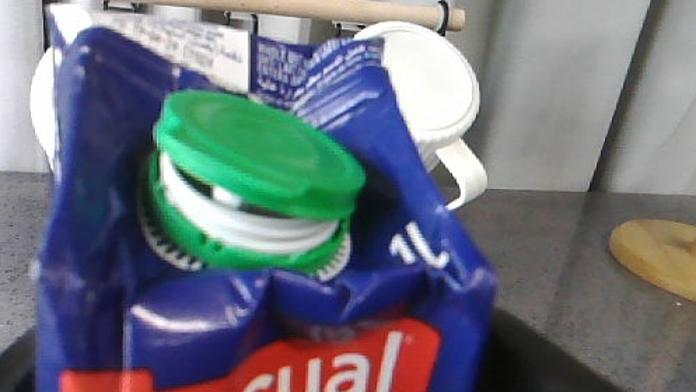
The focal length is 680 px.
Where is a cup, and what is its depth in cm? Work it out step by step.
Position in the image: (433, 77)
Edge pixels: (395, 21), (486, 187)
Apparent size = √((486 − 395)² + (187 − 21)²) = 189 px
Actual size ≈ 9.9 cm
Distance = focal length × actual size ÷ apparent size = 680 × 9.9 ÷ 189 = 35.6 cm
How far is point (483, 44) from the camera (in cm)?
60.2
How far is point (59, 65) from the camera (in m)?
0.10
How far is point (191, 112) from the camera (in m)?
0.09
